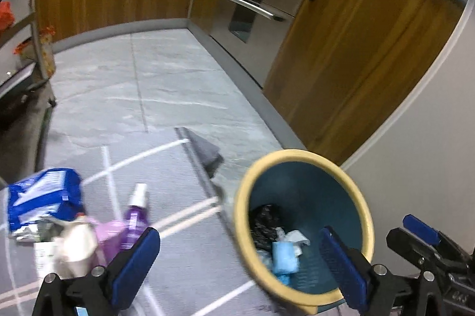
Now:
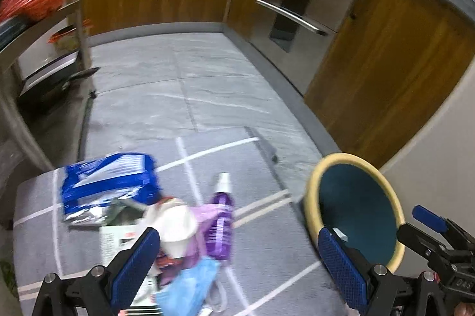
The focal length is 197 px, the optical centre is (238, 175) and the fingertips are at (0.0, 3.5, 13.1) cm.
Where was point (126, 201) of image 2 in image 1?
[50, 218]
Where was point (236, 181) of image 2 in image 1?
[157, 190]
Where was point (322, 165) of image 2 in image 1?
[259, 165]
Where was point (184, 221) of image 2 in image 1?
[83, 240]
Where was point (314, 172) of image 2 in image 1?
[245, 175]
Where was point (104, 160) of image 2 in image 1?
[37, 177]
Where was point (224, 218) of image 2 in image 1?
[133, 234]
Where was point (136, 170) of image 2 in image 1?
[58, 187]
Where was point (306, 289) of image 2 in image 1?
[238, 312]
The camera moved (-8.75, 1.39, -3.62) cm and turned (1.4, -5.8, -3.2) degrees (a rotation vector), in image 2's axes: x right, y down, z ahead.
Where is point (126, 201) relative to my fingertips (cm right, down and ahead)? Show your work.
In image 1: (50, 218)
Lens distortion: too large to triangulate
Depth ≈ 22.1 cm
Right of the camera ≈ -14.4 cm
Down from the camera ≈ 3.2 cm
Offset = (right, down, depth) − fingertips = (-14.4, 3.2, 22.1) − (0.0, 3.5, 13.1) = (-14.4, -0.3, 9.0) cm
Between the fingers? no
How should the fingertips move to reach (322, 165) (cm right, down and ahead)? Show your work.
In image 1: (259, 165)
Lens distortion: too large to triangulate
Depth ≈ 32.8 cm
Right of the camera ≈ 14.9 cm
Down from the camera ≈ -1.8 cm
Offset = (right, down, depth) − fingertips = (14.9, -1.8, 32.8) − (0.0, 3.5, 13.1) = (14.9, -5.3, 19.7) cm
Between the fingers? no
